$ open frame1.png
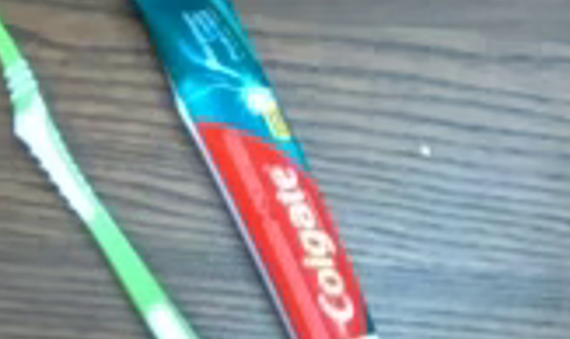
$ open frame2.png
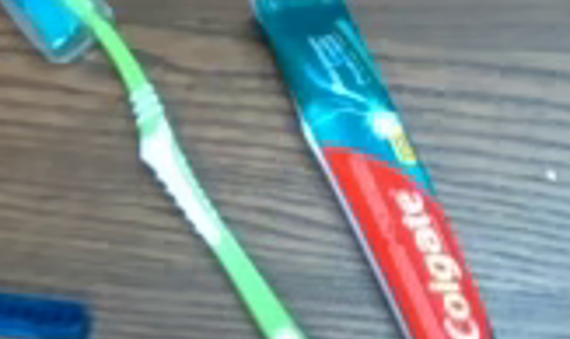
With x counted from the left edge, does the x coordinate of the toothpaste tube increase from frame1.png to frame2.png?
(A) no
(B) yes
(B) yes
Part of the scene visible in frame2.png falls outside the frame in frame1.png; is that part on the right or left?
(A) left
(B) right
(A) left
